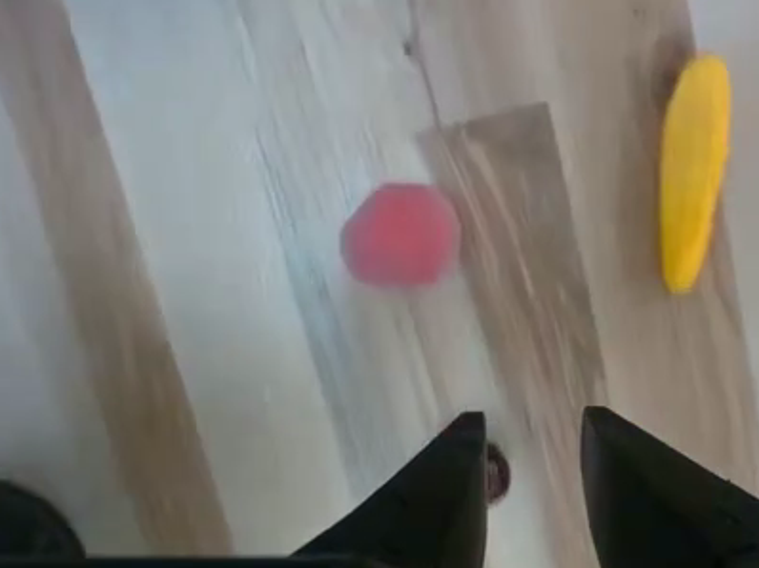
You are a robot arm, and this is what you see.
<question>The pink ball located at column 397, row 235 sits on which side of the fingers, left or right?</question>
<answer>left</answer>
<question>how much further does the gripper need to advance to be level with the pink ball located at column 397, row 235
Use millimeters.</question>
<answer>68</answer>
